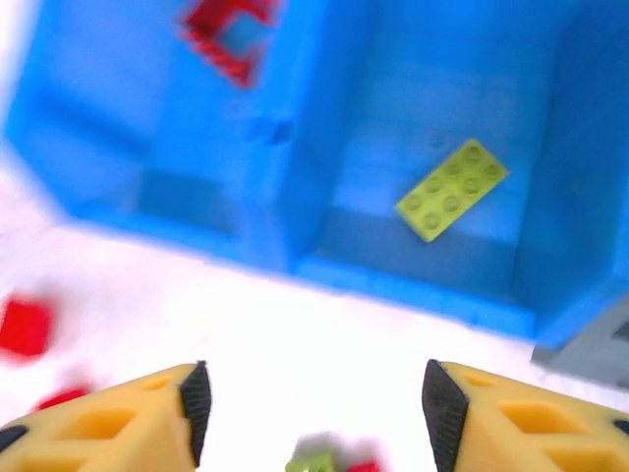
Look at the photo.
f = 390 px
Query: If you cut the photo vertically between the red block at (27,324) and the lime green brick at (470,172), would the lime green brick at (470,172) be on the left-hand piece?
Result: no
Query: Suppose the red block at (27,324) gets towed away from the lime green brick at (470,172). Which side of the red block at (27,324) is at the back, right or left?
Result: right
